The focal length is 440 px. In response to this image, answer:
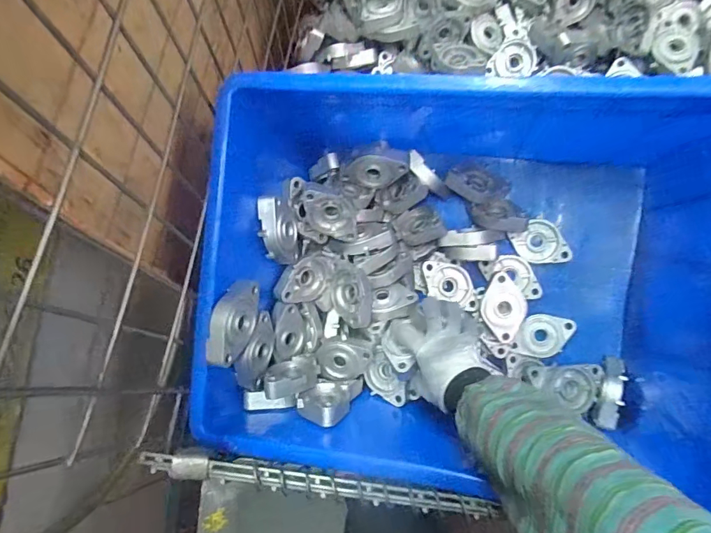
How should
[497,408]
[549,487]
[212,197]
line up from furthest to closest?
[212,197], [497,408], [549,487]

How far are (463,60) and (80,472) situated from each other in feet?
2.553

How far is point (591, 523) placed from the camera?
252 millimetres

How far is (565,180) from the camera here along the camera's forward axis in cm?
63.4

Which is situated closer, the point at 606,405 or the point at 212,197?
the point at 212,197

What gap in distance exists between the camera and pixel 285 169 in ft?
1.981

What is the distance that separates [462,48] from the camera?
74.7 cm

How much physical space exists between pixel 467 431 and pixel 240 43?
516 millimetres

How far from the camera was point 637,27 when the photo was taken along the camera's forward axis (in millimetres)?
660

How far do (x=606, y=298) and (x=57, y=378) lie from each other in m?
0.687

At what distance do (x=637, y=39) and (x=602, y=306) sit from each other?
412 millimetres

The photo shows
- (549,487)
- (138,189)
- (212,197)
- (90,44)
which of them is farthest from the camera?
(212,197)

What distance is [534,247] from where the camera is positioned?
0.643 metres

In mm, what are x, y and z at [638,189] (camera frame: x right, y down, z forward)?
(405, -110, 614)

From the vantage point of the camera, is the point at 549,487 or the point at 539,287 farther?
the point at 539,287

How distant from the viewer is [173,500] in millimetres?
690

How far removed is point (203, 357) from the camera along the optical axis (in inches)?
19.20

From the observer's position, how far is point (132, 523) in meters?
0.582

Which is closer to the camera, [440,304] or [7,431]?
[7,431]

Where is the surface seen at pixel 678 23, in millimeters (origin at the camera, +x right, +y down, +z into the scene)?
(520, -391, 690)

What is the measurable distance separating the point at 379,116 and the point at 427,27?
26.6 cm

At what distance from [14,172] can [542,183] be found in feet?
2.001

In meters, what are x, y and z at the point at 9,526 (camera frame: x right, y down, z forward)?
(-0.292, 0.220, 0.384)
